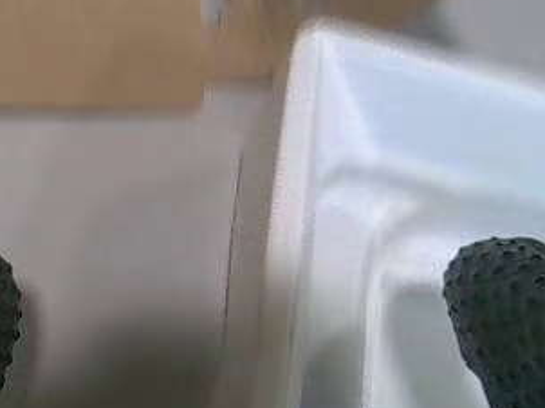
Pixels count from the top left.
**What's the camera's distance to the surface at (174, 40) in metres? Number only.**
0.163

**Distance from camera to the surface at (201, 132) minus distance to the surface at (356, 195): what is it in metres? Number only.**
0.023

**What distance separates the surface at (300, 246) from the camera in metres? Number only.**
0.106

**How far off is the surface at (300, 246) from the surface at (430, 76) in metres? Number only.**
0.039

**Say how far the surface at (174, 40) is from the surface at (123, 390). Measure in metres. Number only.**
0.081

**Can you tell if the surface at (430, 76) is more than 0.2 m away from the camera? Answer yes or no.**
no

